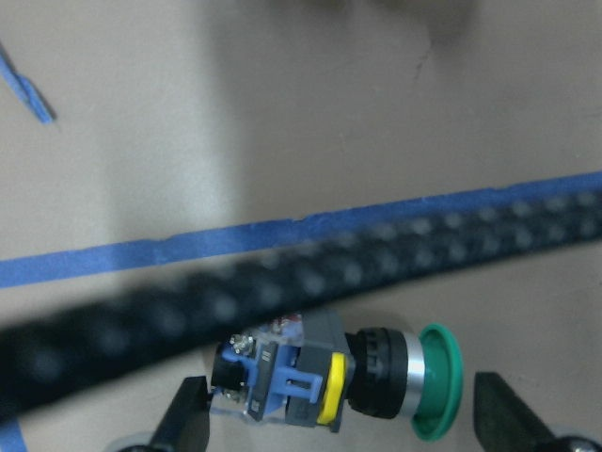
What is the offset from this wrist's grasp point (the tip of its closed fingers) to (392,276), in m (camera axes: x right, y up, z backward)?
(0.021, 0.039, -0.002)

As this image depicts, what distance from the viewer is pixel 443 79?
14.9 cm

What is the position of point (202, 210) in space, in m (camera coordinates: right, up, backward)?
(-0.035, 0.006, -0.153)

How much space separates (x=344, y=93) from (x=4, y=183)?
119 mm

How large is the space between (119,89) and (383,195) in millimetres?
96

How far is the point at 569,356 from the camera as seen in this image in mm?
174

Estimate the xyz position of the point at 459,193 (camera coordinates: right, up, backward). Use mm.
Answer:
(56, 12, -157)

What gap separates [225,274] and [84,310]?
0.051 m

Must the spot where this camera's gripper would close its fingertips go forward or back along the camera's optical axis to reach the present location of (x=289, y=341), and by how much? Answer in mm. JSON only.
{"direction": "back", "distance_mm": 31}

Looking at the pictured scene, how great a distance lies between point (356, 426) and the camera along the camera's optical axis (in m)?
0.177

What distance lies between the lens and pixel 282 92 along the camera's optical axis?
146 millimetres

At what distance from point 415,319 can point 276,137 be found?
3.41 inches

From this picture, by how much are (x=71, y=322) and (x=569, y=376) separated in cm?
19.2

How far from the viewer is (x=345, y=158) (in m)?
0.152

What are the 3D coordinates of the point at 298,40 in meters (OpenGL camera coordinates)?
(-0.002, 0.061, -0.143)

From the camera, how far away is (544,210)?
16.0 centimetres

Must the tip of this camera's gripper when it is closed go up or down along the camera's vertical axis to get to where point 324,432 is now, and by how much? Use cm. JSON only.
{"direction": "down", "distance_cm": 2.5}

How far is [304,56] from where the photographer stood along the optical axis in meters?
0.144

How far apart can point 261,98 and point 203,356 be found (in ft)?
0.317

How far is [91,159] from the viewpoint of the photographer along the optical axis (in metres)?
0.147

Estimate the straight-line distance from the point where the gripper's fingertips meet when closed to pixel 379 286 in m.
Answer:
0.039

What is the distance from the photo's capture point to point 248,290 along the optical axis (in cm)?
15.4
